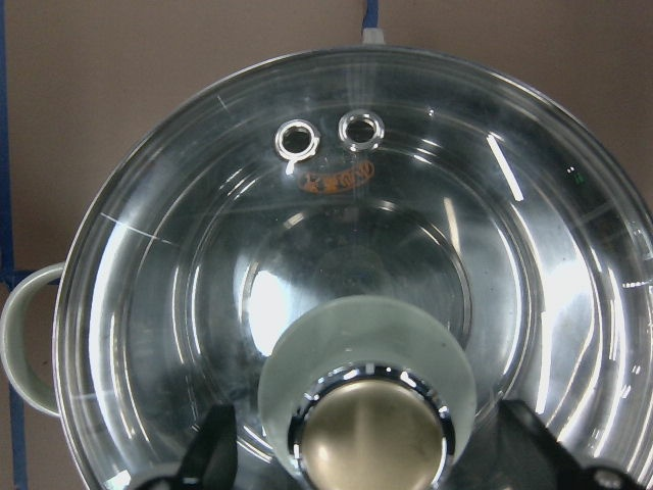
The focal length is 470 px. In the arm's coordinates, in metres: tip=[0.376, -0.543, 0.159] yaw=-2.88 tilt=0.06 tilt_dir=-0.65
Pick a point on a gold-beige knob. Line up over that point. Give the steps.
Gold-beige knob: pixel (372, 434)
Where the gripper would land: (364, 419)
Error right in the picture ≈ 0.001 m
Error up in the picture ≈ 0.013 m (measured parallel to the ground, though from here the point appears below the landing spot)
Picture right, in the arm's axes = (cos(yaw), sin(yaw)) = (cos(-2.88), sin(-2.88)) = (-0.966, -0.259)
Picture up, in the arm's axes = (-sin(yaw), cos(yaw)) = (0.259, -0.966)
Move = error right * picture right + error up * picture up = 0.001 * (-0.966, -0.259) + 0.013 * (0.259, -0.966) = (0.002, -0.013) m
New position = tip + move = (0.376, -0.543) + (0.002, -0.013) = (0.378, -0.556) m
Distance to move = sqrt(0.002^2 + (-0.013)^2) = 0.013 m
Lined up already (within 0.02 m)? 0.013 < 0.02, so yes
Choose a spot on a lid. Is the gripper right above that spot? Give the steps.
Lid: pixel (526, 254)
Where the gripper would land: (364, 419)
Error right in the picture ≈ 0.081 m
Error up in the picture ≈ 0.050 m
Picture right, in the arm's axes = (cos(yaw), sin(yaw)) = (cos(-2.88), sin(-2.88)) = (-0.966, -0.259)
Picture up, in the arm's axes = (-sin(yaw), cos(yaw)) = (0.259, -0.966)
Move = error right * picture right + error up * picture up = 0.081 * (-0.966, -0.259) + 0.050 * (0.259, -0.966) = (-0.065, -0.069) m
New position = tip + move = (0.376, -0.543) + (-0.065, -0.069) = (0.311, -0.612) m
Distance to move = sqrt((-0.065)^2 + (-0.069)^2) = 0.095 m
Lined up (within 0.02 m)? 0.095 >= 0.02, so no
